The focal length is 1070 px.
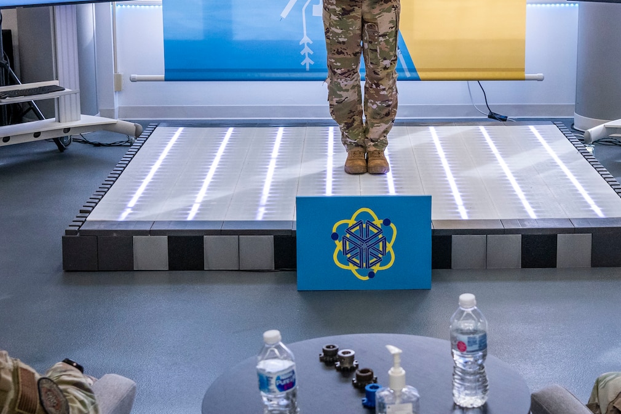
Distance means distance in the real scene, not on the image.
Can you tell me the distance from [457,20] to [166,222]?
268 centimetres

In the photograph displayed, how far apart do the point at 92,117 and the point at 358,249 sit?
10.0ft

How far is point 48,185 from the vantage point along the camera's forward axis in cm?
585

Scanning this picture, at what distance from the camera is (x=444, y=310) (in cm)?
398

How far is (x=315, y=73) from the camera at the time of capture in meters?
6.60

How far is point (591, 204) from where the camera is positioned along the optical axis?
4695mm

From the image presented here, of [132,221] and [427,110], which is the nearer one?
[132,221]

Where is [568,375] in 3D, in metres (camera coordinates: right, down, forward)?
(0.82, 0.54, 3.43)

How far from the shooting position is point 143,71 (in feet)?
23.4

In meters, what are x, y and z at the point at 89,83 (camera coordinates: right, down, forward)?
(-1.41, -0.79, 6.87)

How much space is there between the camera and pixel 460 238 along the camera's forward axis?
4387mm

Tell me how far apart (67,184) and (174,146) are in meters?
0.62

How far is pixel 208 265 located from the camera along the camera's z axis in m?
4.50

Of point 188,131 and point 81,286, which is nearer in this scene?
point 81,286

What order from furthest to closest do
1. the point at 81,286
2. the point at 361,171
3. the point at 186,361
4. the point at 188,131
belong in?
the point at 188,131
the point at 361,171
the point at 81,286
the point at 186,361

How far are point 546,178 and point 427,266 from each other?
1.18 meters

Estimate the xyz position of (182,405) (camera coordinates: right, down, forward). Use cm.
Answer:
(-38, 59, 329)

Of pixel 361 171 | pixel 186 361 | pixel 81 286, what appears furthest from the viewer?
pixel 361 171

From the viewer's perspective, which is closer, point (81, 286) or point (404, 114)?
point (81, 286)

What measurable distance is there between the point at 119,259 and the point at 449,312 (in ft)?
4.64

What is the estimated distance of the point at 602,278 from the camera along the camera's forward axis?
14.1 feet

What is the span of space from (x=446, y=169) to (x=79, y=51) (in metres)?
2.71

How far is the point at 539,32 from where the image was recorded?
697cm
